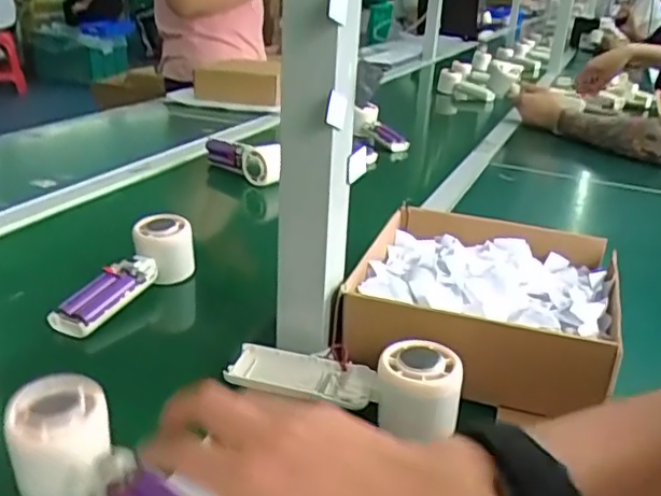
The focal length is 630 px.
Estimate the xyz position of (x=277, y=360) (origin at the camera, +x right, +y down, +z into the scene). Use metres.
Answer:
(-0.041, 0.086, 0.480)

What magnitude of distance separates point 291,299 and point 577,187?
0.72 metres

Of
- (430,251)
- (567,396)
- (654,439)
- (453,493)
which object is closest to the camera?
(453,493)

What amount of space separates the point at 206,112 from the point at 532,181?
27.92 inches

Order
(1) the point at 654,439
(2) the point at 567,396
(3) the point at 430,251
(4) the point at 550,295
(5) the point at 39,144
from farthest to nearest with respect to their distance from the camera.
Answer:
(5) the point at 39,144, (3) the point at 430,251, (4) the point at 550,295, (2) the point at 567,396, (1) the point at 654,439

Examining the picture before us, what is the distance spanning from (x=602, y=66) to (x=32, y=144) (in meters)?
1.31

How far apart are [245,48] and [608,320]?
139.0 centimetres

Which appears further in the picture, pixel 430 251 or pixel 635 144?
pixel 635 144

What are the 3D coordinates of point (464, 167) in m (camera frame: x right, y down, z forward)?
(0.244, -0.147, 1.152)

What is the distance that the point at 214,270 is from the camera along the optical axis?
56.65 inches

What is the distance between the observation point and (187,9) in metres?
1.59

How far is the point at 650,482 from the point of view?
12.02 inches

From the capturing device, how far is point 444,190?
1.16 m

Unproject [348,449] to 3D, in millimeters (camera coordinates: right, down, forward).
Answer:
(8, 87, 273)

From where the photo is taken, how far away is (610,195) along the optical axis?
39.11 inches

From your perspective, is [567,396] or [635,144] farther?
[635,144]

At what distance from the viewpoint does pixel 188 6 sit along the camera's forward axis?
1580 millimetres

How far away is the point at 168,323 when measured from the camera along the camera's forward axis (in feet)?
2.10

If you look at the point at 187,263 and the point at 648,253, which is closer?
the point at 187,263

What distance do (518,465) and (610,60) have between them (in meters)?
1.52

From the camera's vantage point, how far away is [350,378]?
44.3 cm

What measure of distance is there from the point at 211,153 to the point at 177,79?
0.80 metres

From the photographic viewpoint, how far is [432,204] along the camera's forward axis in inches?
47.56
